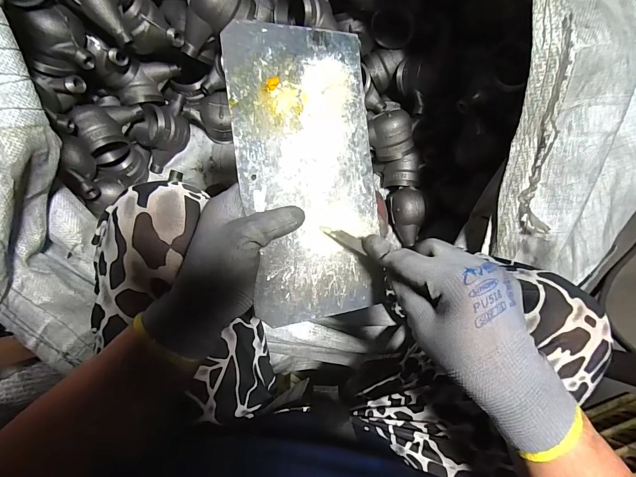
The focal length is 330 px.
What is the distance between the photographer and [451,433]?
34.0cm

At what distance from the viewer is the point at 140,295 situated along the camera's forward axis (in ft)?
0.836

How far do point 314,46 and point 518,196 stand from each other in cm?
32.3

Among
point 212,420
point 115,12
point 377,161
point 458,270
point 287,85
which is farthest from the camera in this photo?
point 377,161

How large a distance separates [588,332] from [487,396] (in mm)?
169

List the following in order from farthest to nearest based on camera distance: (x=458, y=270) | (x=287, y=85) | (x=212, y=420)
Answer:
(x=212, y=420)
(x=287, y=85)
(x=458, y=270)

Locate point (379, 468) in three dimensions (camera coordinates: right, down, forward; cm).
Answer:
(4.7, 17.7, 25.6)

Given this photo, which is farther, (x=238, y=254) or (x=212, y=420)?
(x=212, y=420)

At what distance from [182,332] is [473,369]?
0.616 ft

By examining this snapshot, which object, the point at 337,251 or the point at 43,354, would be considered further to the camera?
the point at 43,354

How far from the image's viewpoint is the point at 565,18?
0.336 metres

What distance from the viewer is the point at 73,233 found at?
0.380 meters

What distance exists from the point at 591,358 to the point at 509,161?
232 millimetres

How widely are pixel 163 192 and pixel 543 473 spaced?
0.332 meters

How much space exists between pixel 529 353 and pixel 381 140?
1.610 feet

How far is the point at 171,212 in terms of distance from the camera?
0.847ft

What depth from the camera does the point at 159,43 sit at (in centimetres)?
58.4

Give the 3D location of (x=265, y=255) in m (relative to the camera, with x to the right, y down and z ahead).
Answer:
(-0.041, 0.013, 0.259)

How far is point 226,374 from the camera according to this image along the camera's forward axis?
0.307 m

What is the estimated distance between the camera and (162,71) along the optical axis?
0.627m

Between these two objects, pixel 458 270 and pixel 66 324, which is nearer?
pixel 458 270

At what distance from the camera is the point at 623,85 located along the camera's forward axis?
37.9 centimetres

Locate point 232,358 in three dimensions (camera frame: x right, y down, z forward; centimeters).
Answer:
(-7.9, 11.1, 30.9)
